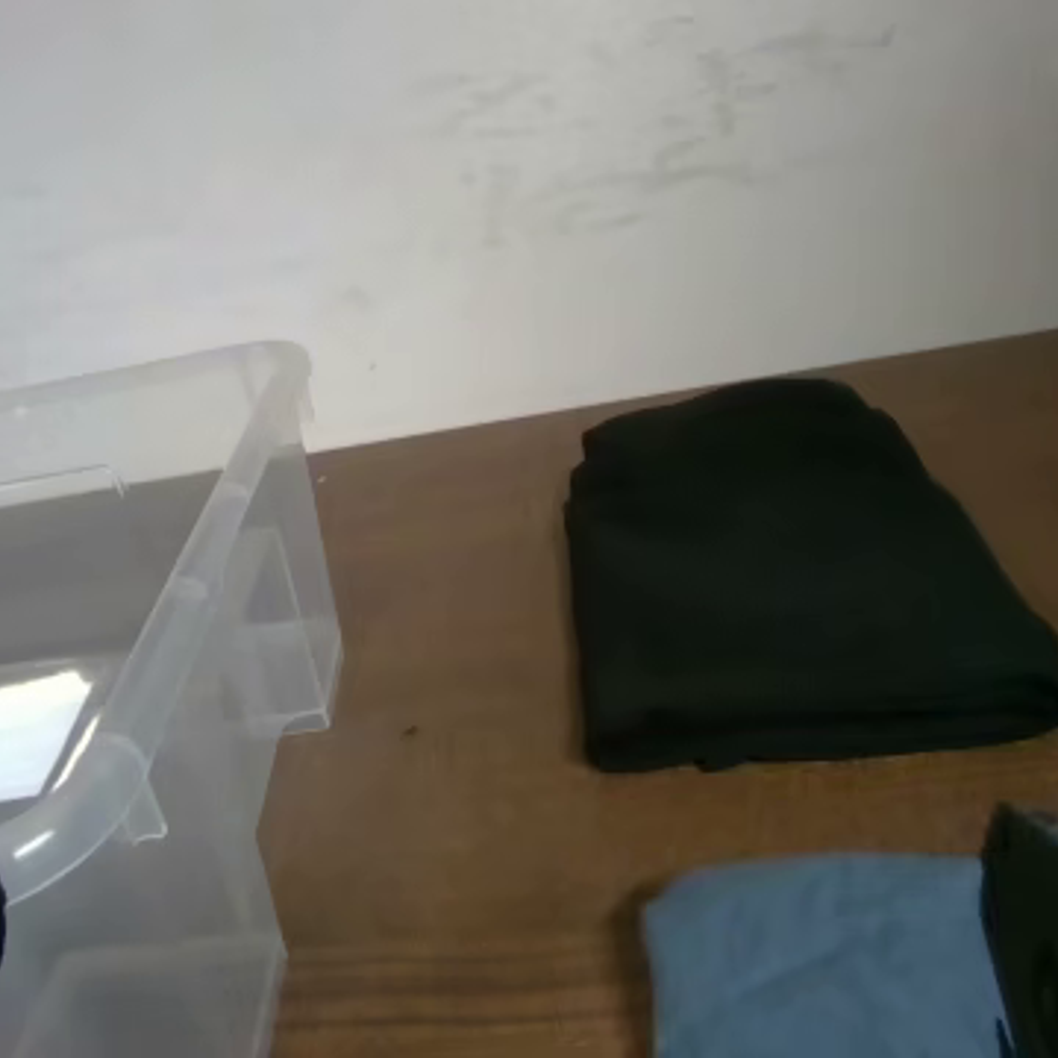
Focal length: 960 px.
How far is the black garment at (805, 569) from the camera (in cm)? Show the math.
Physical size ≈ 16.1 cm
Endpoints: (575, 591), (987, 552)
Size in the image = √((987 - 575)² + (591 - 552)²) = 414 px
Distance from the camera = focal length · physical size / size in the image = 960 · 16.1 / 414 = 37.3 cm
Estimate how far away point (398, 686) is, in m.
0.406
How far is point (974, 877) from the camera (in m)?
0.265
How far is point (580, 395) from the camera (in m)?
0.635
